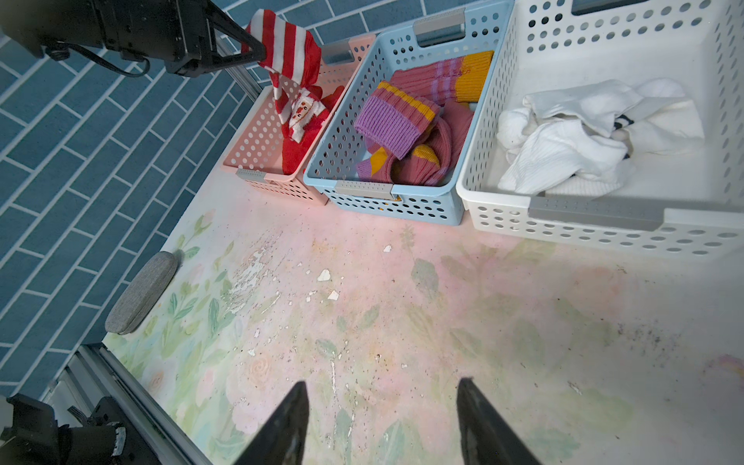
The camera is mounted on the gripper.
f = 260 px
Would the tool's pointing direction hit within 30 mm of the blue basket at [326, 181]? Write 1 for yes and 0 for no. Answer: 0
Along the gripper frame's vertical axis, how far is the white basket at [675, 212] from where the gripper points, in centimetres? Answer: up by 2.5 cm
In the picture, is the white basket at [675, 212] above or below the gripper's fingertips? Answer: above
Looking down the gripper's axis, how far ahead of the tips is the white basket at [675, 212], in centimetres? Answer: ~10.6 cm
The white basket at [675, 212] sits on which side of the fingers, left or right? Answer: right
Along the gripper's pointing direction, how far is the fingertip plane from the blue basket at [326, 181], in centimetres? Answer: ~26.7 cm
